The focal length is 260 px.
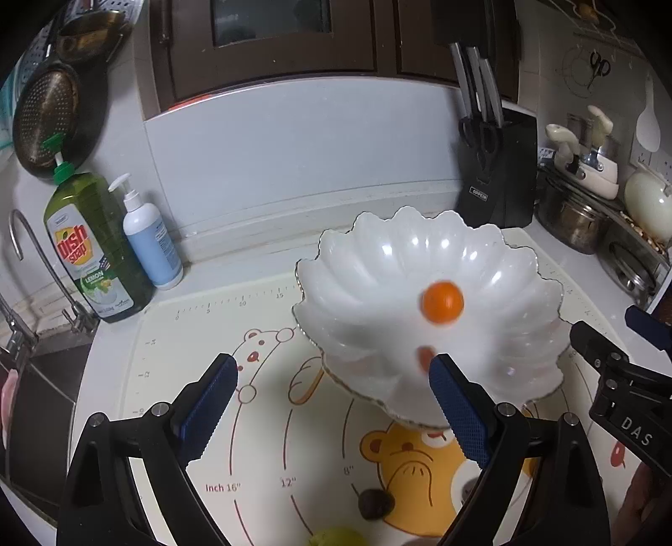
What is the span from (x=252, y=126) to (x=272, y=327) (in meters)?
0.273

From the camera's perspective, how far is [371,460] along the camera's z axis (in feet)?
0.569

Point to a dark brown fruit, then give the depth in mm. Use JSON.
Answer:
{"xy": [375, 504], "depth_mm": 130}

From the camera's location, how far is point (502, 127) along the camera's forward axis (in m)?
0.262

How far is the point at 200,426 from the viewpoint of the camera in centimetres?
7.0

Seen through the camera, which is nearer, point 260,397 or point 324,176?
point 260,397

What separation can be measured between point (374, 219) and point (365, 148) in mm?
141

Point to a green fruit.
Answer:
(337,536)

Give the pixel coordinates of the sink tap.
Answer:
(53, 275)

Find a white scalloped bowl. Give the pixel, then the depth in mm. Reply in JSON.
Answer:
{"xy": [391, 268], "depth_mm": 320}

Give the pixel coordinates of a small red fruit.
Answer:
(426, 358)

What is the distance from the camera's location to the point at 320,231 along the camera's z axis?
42.4 centimetres

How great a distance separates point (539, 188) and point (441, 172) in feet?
0.865

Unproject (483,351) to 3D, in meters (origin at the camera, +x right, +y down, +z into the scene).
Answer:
(0.156, 0.069, 0.229)

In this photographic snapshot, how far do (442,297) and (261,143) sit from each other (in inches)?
12.32

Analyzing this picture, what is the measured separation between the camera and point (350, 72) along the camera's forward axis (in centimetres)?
32.4

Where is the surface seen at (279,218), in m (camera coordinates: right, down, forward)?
(-0.085, -0.105, 0.392)

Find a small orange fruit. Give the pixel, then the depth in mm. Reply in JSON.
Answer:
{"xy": [442, 301], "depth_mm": 255}

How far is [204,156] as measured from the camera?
0.304 meters

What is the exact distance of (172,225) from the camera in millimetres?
352

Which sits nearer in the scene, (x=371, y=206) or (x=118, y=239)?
(x=118, y=239)

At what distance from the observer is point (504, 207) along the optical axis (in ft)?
1.185
